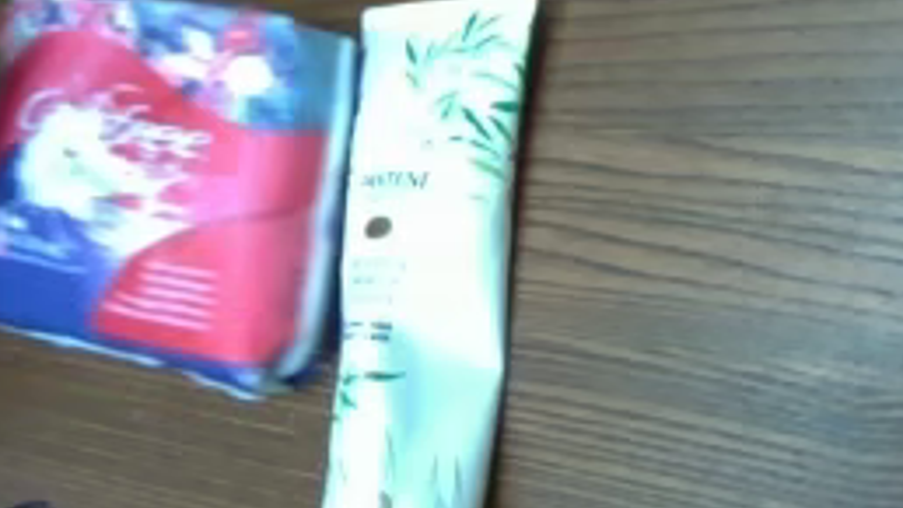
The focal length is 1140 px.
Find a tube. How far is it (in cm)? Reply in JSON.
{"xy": [446, 47], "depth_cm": 38.2}
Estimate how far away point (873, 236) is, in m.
0.351
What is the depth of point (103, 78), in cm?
37.6
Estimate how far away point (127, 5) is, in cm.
38.1
